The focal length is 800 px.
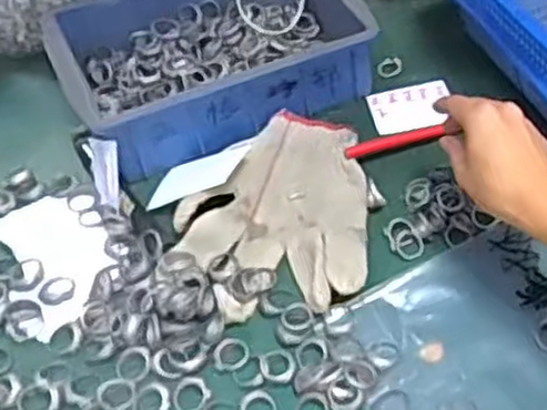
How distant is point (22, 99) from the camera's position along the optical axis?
2.597ft

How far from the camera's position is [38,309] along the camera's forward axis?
2.001 feet

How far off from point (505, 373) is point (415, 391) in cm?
6.0

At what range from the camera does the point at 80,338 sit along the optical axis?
0.586 metres

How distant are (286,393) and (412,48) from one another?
379 mm

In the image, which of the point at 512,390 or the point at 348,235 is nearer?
the point at 512,390

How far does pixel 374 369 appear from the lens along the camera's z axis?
0.524 metres

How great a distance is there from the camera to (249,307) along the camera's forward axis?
22.61 inches

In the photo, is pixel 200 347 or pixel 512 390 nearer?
pixel 512 390

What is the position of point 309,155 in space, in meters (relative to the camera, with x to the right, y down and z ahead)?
(0.031, -0.041, 0.665)

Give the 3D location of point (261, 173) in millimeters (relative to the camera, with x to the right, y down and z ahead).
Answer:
(-7, -26, 658)

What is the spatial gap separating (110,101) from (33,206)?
0.122 metres

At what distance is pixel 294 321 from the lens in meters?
0.559

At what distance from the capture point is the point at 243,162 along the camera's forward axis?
666 mm

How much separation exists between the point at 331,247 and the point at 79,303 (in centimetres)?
17.7

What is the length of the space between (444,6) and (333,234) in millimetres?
309

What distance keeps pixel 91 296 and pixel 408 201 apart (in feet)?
0.772

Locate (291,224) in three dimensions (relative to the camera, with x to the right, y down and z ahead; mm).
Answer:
(16, 14, 617)

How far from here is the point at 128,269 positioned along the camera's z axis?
0.616 metres

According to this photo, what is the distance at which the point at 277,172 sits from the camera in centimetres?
65.7
